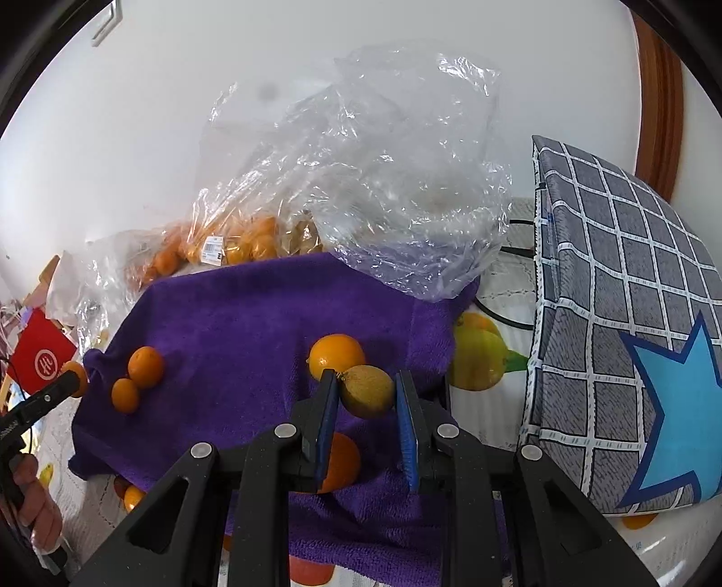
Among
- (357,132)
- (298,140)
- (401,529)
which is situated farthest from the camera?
(298,140)

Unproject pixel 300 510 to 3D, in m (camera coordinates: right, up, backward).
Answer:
(-0.035, -0.108, -0.117)

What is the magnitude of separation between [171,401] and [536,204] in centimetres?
35.8

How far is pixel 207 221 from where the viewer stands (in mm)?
337

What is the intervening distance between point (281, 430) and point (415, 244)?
162 millimetres

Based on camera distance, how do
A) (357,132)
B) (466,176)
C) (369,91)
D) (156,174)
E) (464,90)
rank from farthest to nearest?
(156,174), (369,91), (357,132), (466,176), (464,90)

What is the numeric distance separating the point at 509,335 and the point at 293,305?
176 mm

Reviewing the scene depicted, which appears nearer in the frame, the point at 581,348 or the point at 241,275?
the point at 581,348

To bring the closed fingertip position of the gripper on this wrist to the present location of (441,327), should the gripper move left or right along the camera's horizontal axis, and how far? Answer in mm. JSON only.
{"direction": "right", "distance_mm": 41}

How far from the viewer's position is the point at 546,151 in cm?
19.6

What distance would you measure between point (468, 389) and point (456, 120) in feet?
0.555

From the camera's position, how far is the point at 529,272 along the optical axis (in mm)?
213

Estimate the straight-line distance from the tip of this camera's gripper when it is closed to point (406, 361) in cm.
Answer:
3.1

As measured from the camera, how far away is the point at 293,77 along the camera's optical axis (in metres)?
0.246

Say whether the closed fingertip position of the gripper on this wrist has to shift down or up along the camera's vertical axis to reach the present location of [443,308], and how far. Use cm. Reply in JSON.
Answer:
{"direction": "up", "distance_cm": 3.6}

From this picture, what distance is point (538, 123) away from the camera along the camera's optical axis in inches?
9.86

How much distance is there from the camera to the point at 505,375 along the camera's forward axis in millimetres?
161

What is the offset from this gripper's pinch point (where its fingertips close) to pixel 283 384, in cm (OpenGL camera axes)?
(-5.8, -1.6, -5.0)

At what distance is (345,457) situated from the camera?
0.112 meters

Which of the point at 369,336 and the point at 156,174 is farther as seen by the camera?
the point at 156,174

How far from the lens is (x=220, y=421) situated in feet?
0.542

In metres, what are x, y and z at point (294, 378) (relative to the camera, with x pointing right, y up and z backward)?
(-0.049, -0.048, -0.180)

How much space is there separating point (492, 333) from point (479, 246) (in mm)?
63

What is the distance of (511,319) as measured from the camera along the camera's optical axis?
18.9cm

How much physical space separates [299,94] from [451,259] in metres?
0.281

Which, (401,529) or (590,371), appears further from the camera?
(590,371)

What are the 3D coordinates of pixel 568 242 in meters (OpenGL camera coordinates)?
(0.140, 0.045, -0.152)
